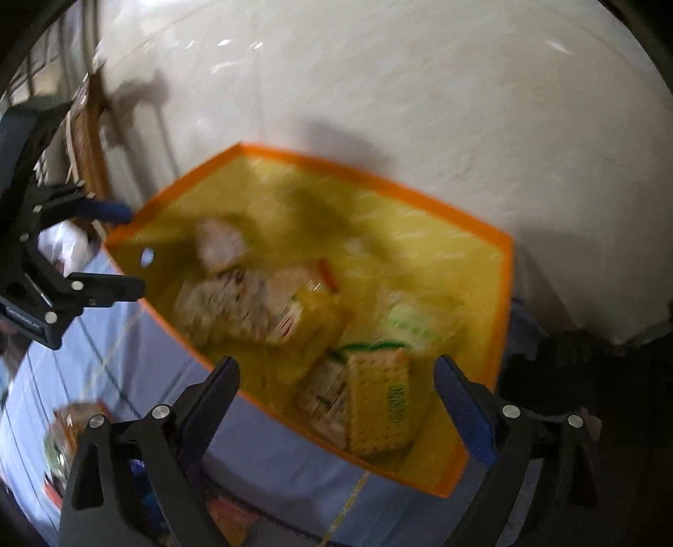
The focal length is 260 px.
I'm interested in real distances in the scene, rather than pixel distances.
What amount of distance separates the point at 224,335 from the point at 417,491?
228 mm

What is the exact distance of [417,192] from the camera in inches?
8.69

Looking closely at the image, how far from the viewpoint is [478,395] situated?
0.074 metres

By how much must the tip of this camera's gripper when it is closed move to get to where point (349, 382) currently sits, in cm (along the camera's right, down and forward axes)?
(0.8, 4.0, 6.6)

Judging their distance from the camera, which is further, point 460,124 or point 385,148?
point 385,148

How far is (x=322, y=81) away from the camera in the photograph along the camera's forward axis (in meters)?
0.199

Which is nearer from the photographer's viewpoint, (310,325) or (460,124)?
(460,124)

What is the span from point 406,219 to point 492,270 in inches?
3.85

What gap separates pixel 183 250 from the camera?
272 mm

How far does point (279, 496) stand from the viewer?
15.8cm

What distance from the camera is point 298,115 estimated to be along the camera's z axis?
0.240 m

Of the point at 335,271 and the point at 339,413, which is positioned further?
the point at 335,271

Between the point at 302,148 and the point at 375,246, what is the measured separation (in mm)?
142

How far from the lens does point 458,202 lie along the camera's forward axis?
218 mm

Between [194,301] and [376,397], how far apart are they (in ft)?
0.624

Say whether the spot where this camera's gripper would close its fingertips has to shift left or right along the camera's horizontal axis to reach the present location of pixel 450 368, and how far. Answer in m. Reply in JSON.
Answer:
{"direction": "right", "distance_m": 0.043}

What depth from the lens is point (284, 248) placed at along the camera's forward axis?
1.000ft

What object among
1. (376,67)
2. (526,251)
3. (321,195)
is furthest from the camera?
(321,195)

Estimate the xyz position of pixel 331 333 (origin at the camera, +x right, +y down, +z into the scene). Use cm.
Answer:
(-0.5, 4.4, 23.7)

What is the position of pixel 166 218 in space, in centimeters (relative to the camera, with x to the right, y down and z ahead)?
(-19.1, -7.5, 23.7)

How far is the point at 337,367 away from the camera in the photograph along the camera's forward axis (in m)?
0.213

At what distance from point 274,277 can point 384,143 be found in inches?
6.85

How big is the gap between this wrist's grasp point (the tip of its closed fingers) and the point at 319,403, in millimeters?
96

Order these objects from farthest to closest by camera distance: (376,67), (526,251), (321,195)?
(321,195) → (526,251) → (376,67)

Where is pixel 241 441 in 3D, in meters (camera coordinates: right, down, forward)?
(-0.084, 0.135, 0.185)

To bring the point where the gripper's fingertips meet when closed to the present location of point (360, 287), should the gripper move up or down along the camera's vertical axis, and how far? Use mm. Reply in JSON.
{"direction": "up", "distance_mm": 35}

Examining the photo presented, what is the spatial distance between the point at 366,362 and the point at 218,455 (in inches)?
6.18
